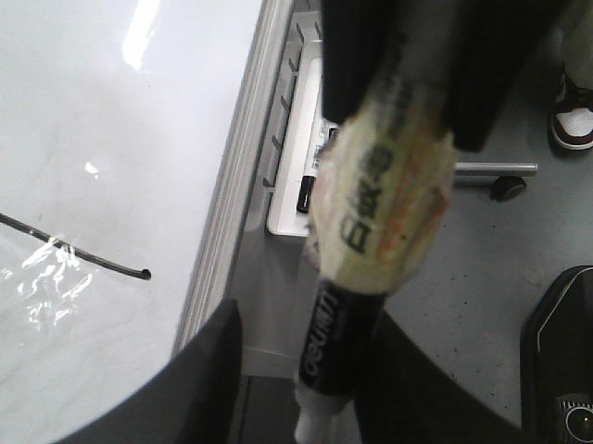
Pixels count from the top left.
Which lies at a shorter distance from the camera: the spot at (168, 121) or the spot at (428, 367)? The spot at (428, 367)
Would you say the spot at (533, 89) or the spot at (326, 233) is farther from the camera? The spot at (533, 89)
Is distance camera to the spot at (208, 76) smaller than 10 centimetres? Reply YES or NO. NO
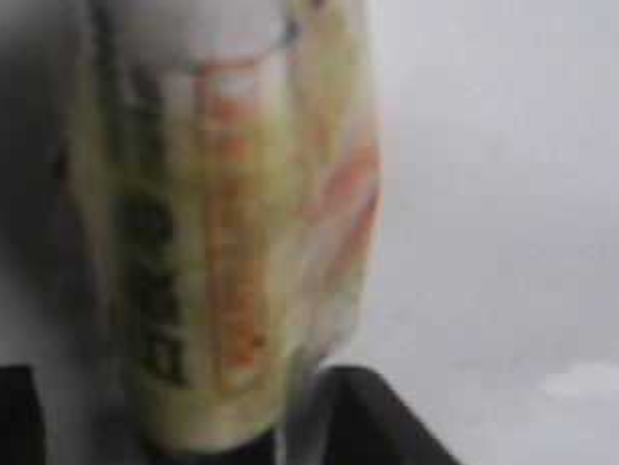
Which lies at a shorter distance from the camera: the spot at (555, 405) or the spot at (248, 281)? The spot at (248, 281)
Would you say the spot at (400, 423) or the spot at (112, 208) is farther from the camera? The spot at (400, 423)
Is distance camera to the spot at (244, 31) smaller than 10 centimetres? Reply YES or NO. YES
